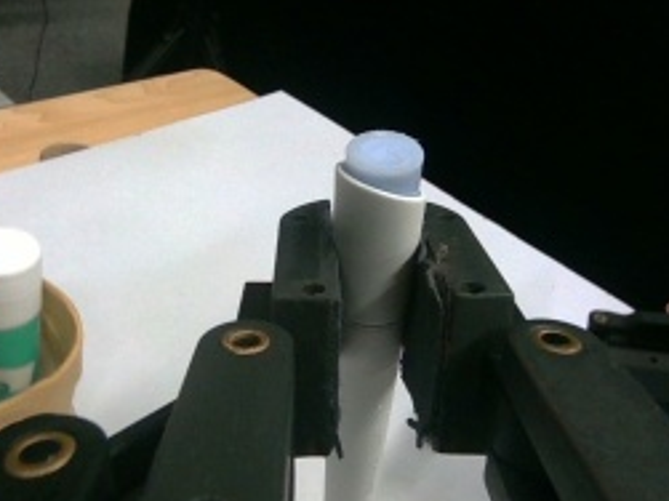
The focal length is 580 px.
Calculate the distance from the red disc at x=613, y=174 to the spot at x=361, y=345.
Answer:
Not in view.
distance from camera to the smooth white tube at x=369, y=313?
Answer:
92 mm.
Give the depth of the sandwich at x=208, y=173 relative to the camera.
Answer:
Not found.
